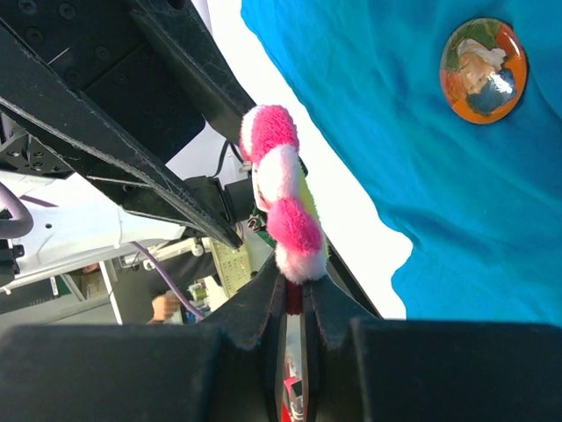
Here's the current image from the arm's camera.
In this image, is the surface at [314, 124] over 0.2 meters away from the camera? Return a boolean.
True
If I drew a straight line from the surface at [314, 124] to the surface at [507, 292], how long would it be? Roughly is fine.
0.22 meters.
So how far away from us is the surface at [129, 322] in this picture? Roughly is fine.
1.15 meters.
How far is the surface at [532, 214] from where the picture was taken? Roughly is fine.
0.15 meters.
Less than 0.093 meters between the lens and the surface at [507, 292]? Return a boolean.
False
